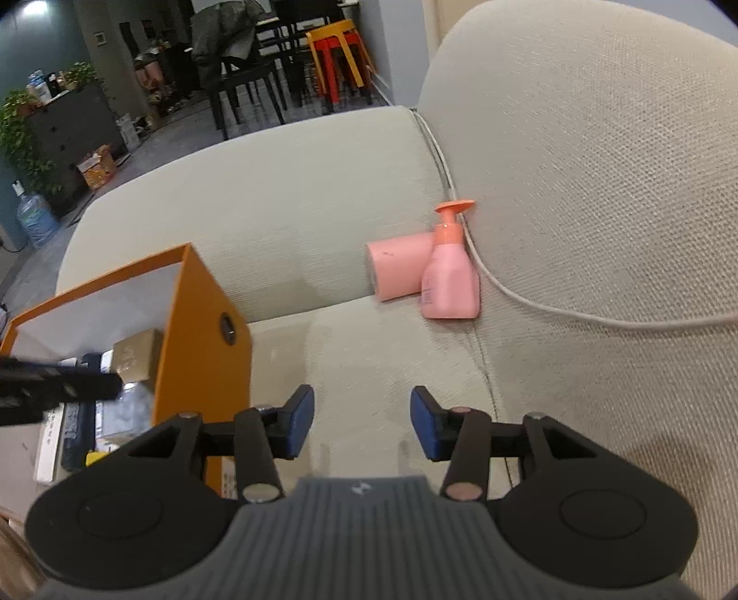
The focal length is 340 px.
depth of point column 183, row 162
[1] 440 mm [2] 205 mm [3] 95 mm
[1]
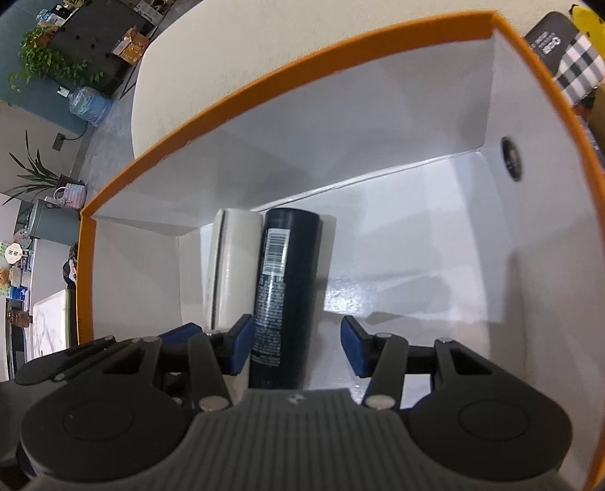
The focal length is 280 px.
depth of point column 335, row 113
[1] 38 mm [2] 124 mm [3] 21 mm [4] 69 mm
[2]
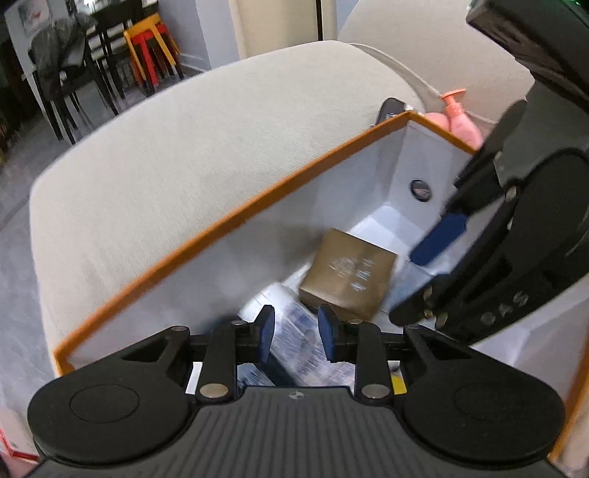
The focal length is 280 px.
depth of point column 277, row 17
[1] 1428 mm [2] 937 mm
[1]
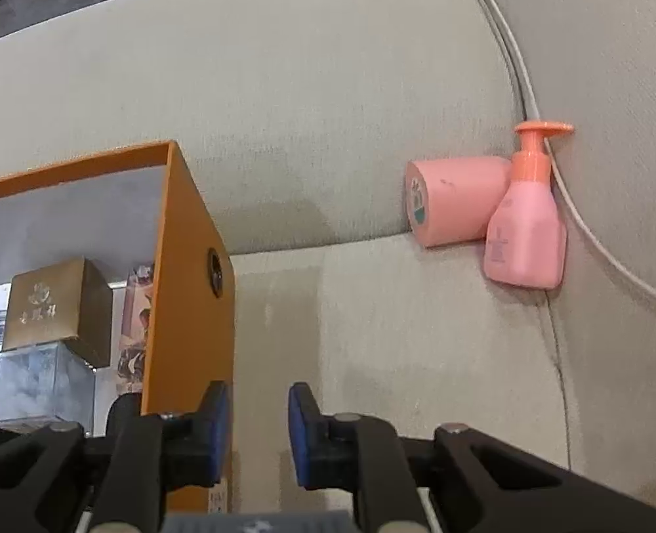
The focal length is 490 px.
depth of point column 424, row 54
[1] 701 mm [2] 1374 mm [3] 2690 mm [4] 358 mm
[4]
